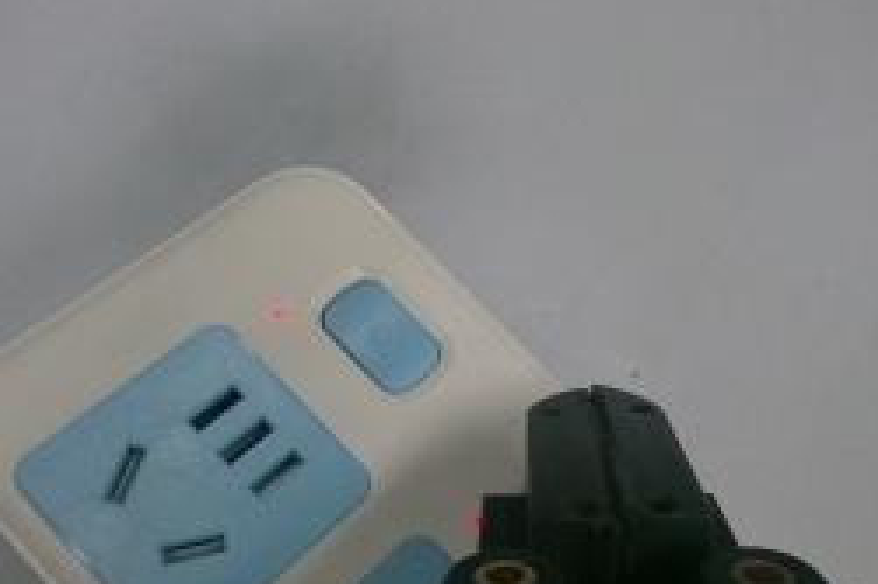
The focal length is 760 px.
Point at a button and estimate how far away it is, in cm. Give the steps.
Location: (379, 333)
Edges: (339, 293), (425, 380)
Size in the image = sqrt((425 - 339)**2 + (380 - 293)**2) = 122 px
Physical size ~ 1.9 cm
Depth = focal length * physical size / size in the image = 760 * 1.9 / 122 = 11.8 cm
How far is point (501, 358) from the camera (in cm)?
11.9
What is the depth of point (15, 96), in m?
0.145
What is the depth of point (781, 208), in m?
0.175
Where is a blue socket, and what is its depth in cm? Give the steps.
Location: (194, 459)
Edges: (92, 569), (291, 392)
Size in the image = sqrt((291 - 92)**2 + (569 - 392)**2) = 266 px
Physical size ~ 3.4 cm
Depth = focal length * physical size / size in the image = 760 * 3.4 / 266 = 9.7 cm
